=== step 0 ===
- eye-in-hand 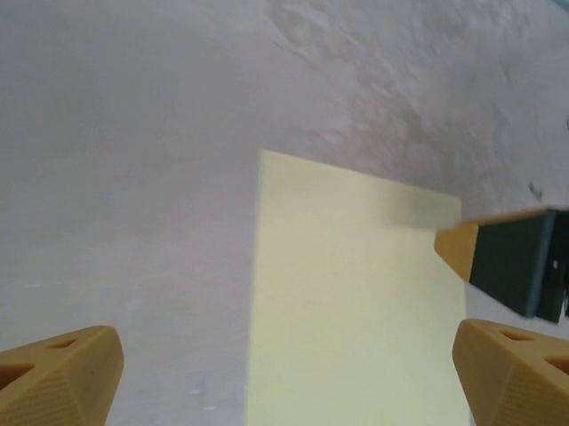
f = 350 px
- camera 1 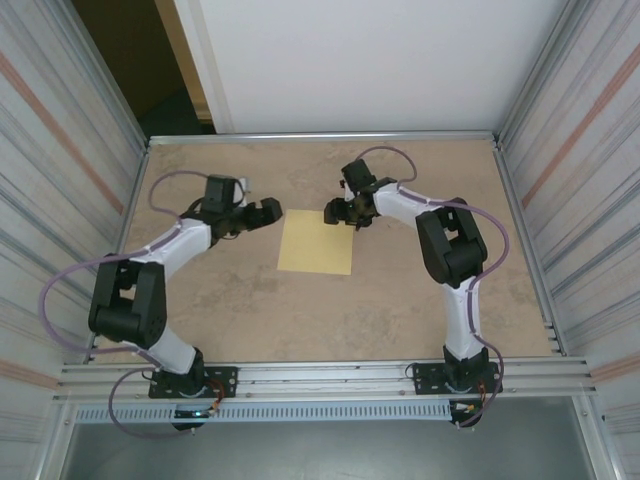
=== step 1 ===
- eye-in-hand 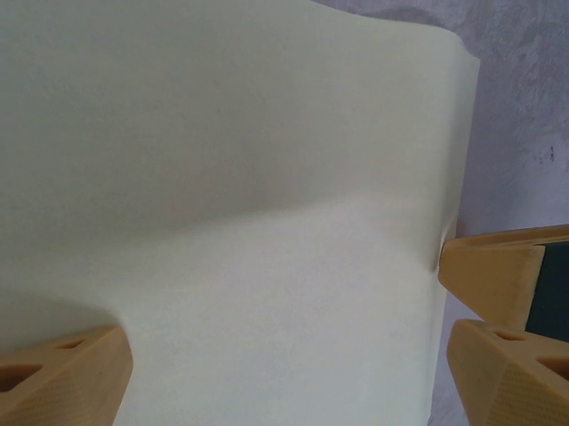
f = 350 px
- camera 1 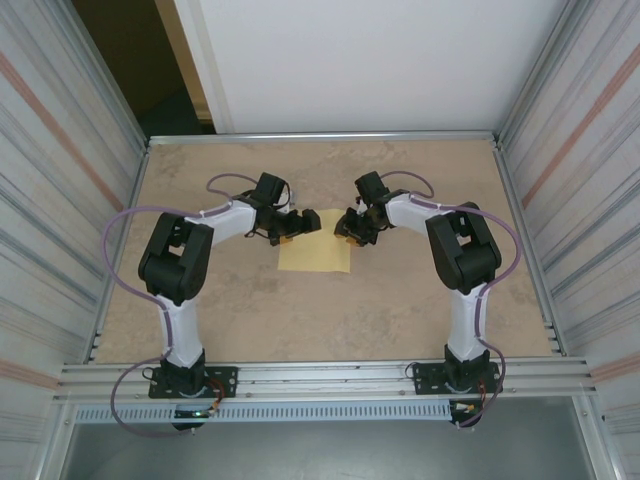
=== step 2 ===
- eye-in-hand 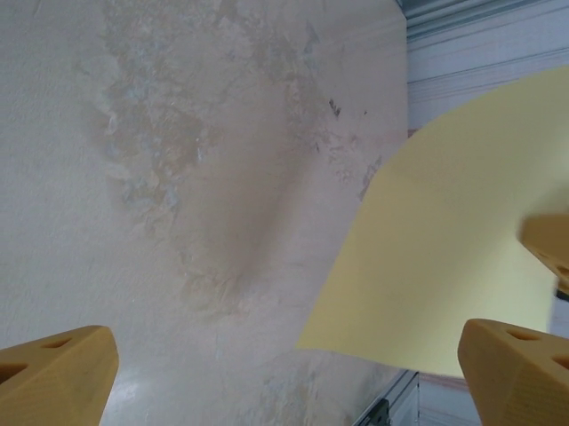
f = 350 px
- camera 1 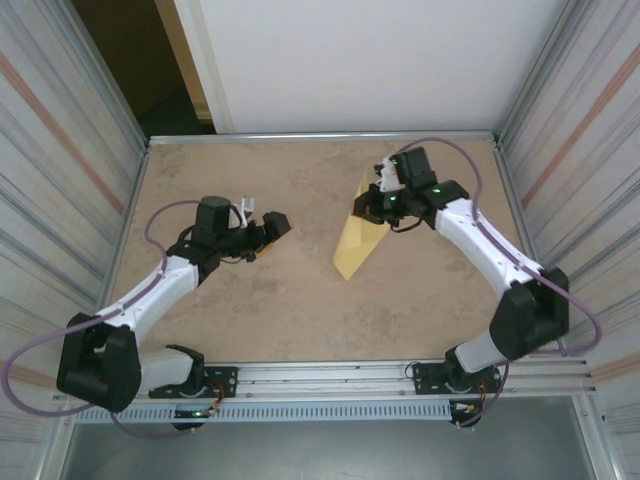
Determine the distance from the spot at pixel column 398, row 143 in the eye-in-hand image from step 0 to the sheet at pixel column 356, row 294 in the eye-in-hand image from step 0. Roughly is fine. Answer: 12cm
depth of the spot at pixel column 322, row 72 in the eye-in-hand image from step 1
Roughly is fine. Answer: 11cm
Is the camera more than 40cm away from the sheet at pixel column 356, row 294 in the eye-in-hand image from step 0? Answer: nope
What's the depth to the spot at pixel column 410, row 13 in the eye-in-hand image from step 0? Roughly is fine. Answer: 30cm
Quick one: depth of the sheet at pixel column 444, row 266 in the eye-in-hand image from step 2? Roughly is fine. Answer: 20cm
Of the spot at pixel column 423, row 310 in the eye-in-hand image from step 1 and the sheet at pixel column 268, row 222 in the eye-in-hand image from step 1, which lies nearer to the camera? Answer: the sheet at pixel column 268, row 222 in the eye-in-hand image from step 1
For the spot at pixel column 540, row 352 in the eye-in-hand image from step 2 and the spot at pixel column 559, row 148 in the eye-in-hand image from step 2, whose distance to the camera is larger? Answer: the spot at pixel column 559, row 148 in the eye-in-hand image from step 2
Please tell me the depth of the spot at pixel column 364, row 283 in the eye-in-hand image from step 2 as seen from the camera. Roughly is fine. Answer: 23cm
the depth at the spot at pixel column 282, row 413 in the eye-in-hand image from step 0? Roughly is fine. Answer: 19cm
